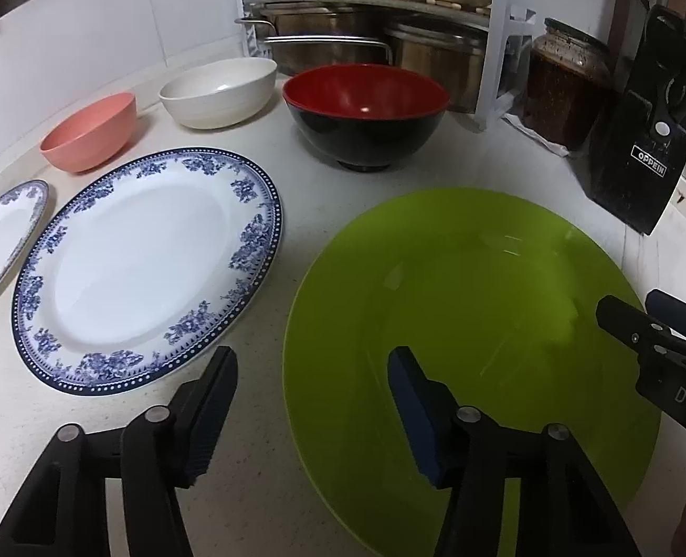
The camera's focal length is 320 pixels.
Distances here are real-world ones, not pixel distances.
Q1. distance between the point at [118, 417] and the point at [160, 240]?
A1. 12.1 centimeters.

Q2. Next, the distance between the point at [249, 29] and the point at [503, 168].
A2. 42.9 centimeters.

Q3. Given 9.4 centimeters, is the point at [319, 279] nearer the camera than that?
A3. No.

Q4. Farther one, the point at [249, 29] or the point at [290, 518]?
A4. The point at [249, 29].

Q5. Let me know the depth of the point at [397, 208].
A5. 18.5 centimeters.

